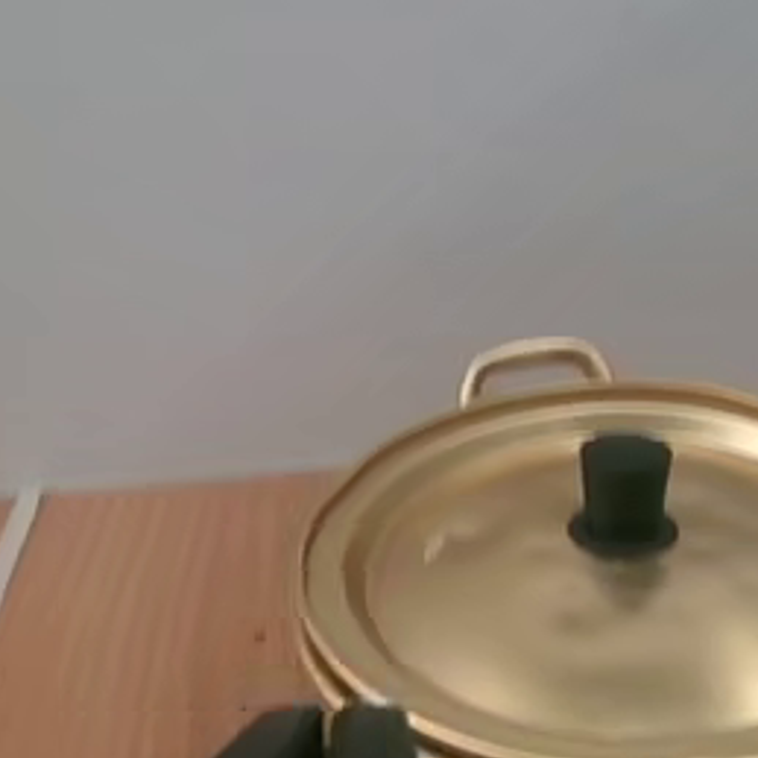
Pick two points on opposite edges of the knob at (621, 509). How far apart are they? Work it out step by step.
Real size ≈ 3.2 cm
Opposite edges: (621, 431), (621, 560)
Size in pixels = 560 - 431 = 129 px
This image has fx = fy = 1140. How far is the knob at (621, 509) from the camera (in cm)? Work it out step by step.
Depth = focal length · real size / size in pixels = 1140 · 3.2 / 129 = 28.3 cm
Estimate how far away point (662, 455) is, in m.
0.275
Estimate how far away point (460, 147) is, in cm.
43.5
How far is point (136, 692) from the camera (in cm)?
36.8
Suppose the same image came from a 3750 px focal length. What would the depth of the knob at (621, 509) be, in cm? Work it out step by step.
Depth = focal length · real size / size in pixels = 3750 · 3.2 / 129 = 93.0 cm
